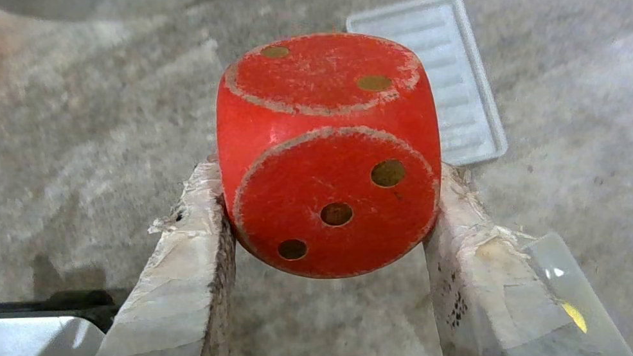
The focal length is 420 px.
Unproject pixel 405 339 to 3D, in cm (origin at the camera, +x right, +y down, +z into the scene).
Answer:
(12.5, 22.9, 58.2)

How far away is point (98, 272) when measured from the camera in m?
0.60

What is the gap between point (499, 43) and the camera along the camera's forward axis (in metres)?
0.66

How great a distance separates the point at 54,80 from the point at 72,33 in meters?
0.09

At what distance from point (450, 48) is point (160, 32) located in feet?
1.52

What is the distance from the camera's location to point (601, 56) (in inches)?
25.63

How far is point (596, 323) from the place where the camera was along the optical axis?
542 millimetres

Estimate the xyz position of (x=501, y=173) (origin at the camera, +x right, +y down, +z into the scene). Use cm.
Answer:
(27.0, -0.7, 62.0)

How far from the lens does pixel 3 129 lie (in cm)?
64.7

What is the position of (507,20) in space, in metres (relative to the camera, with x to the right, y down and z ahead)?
(0.295, -0.244, 0.663)

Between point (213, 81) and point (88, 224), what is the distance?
0.30 metres

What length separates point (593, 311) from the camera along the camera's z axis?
0.54 meters

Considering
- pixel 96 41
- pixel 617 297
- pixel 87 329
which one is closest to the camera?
pixel 87 329

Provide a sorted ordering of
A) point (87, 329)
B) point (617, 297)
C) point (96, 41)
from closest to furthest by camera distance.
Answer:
point (87, 329) < point (617, 297) < point (96, 41)

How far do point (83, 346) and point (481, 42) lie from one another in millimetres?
661

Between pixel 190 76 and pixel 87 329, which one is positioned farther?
pixel 190 76

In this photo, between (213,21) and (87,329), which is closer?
(87,329)

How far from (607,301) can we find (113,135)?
0.77 metres

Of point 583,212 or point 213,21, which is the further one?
point 213,21

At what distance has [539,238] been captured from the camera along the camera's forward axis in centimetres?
56.4

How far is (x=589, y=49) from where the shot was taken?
65.3 cm

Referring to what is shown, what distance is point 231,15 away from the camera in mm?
673

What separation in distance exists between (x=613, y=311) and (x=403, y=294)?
11.32 inches
